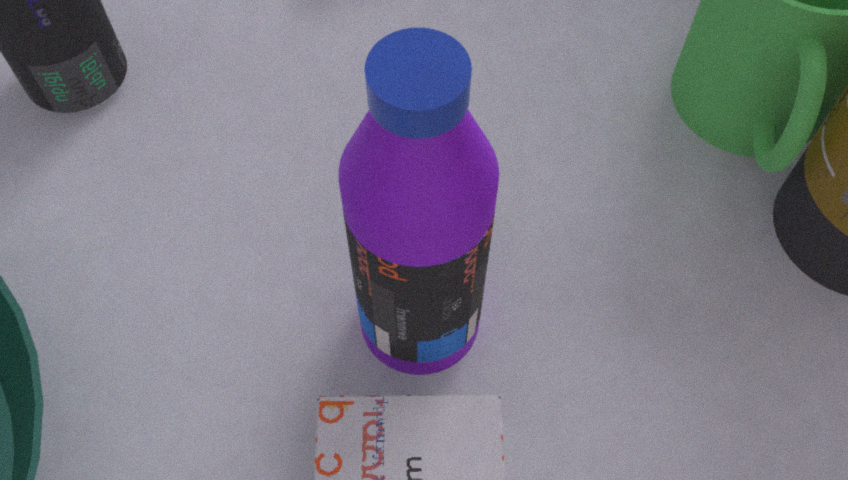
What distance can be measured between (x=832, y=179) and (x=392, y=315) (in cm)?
19.1

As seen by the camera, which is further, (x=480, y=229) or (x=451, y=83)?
(x=480, y=229)

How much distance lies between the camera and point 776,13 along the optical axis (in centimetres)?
35.9

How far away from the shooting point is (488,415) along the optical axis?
0.35 metres

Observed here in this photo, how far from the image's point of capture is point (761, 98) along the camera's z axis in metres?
0.40

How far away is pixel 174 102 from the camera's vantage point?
1.485ft

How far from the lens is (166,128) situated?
1.458 ft

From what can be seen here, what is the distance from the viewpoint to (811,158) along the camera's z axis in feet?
1.24

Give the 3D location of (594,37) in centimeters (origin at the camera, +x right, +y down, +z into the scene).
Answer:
(9.3, -11.0, 47.5)

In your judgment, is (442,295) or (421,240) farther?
(442,295)

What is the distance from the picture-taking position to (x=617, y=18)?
0.48 meters

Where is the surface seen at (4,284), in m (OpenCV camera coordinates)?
(-0.169, 0.018, 0.351)

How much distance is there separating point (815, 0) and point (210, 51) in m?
0.31

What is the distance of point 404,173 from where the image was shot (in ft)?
0.85

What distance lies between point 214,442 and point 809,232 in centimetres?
27.4

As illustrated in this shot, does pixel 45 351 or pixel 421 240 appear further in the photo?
pixel 45 351

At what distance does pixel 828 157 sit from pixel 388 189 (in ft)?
0.66
